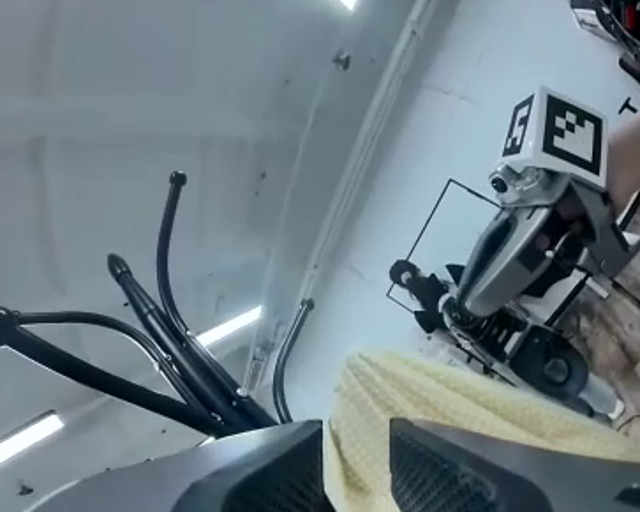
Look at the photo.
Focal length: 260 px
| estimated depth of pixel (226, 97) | 2.4 metres. |
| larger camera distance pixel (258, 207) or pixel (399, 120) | Pixel (258, 207). |
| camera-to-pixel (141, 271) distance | 2.5 metres. |
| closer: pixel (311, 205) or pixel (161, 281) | Pixel (161, 281). |
